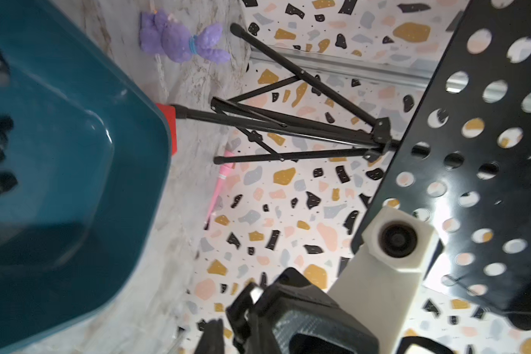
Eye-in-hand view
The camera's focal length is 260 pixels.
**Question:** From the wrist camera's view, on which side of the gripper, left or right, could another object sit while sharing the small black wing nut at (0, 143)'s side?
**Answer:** left

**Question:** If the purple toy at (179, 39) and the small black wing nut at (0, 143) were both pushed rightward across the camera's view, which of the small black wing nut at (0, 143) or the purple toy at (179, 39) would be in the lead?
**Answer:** the purple toy

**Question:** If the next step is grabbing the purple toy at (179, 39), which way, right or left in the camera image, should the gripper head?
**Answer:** left

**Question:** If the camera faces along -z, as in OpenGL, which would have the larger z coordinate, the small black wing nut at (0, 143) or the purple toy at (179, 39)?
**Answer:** the small black wing nut

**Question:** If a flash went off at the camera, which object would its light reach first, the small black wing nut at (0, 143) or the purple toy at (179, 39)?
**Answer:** the small black wing nut

